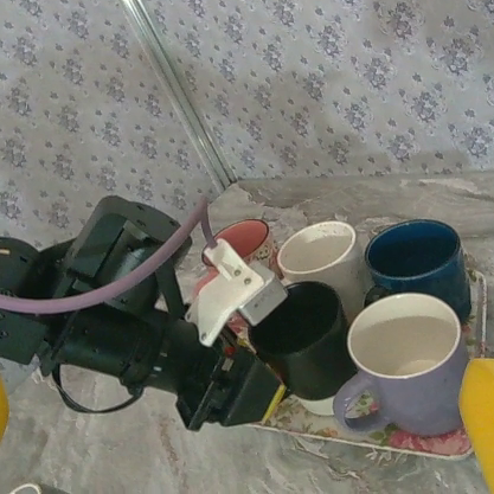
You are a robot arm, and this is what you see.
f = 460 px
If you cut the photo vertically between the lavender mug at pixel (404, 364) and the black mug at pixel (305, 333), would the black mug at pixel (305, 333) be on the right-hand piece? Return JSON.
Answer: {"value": "no"}
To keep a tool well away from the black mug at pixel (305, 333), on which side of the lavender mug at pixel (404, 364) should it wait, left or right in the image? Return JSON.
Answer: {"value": "right"}
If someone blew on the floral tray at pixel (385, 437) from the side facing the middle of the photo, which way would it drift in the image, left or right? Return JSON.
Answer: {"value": "right"}
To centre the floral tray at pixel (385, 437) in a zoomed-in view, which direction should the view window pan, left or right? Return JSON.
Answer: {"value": "right"}
